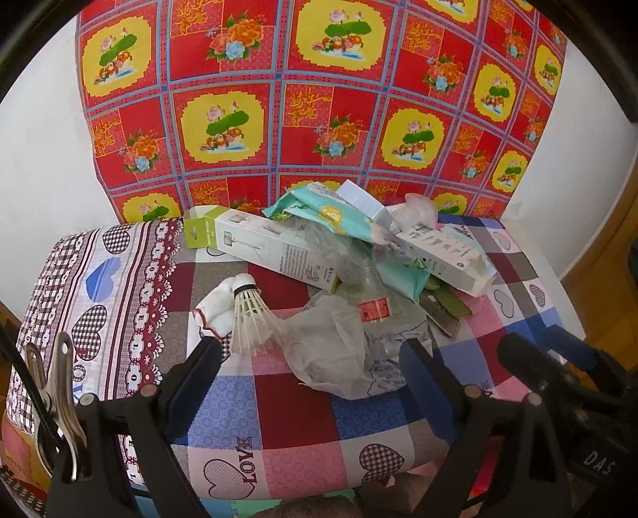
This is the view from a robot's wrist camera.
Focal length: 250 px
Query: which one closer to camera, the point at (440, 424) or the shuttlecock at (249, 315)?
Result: the point at (440, 424)
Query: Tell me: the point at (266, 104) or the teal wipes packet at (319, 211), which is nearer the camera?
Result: the teal wipes packet at (319, 211)
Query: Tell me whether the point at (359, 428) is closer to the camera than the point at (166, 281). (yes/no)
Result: yes
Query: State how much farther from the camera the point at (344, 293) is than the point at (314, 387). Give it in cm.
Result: about 7.7cm
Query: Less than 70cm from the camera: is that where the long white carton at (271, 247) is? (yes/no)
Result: yes
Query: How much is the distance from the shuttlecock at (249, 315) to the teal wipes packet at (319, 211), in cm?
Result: about 11.6cm
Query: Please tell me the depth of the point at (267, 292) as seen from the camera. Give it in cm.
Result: about 29.8cm
